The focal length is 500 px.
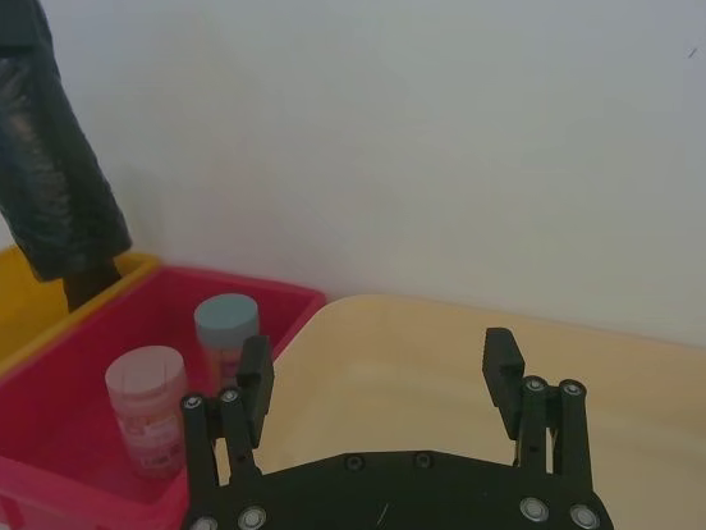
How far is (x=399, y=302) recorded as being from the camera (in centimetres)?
42.5

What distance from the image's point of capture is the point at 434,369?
0.437 m

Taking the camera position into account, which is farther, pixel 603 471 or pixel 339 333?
pixel 339 333

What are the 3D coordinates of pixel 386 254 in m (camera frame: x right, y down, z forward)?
(0.029, -0.009, 0.431)

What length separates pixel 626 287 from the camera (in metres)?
0.368

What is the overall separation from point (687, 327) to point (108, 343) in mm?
460

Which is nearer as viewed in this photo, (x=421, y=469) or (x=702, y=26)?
(x=421, y=469)

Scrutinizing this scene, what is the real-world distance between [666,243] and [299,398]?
288mm

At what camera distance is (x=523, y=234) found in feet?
1.246

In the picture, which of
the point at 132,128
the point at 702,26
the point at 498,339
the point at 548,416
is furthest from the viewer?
the point at 132,128

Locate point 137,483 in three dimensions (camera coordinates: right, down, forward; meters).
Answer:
(-0.151, 0.153, 0.355)

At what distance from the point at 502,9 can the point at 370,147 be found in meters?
0.134

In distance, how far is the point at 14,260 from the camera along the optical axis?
0.528m

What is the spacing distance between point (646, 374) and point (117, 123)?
1.640 feet

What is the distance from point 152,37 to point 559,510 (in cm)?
44.7

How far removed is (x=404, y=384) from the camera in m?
0.439

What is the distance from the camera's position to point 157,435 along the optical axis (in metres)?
0.337

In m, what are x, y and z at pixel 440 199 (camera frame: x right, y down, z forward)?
(0.069, -0.052, 0.392)

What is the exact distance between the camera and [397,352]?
1.449 feet

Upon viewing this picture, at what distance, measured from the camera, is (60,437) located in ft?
1.273

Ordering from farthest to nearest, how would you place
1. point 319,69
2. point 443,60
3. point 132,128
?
point 132,128, point 319,69, point 443,60

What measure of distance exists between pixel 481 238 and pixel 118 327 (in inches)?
12.56

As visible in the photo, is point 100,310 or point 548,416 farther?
point 100,310
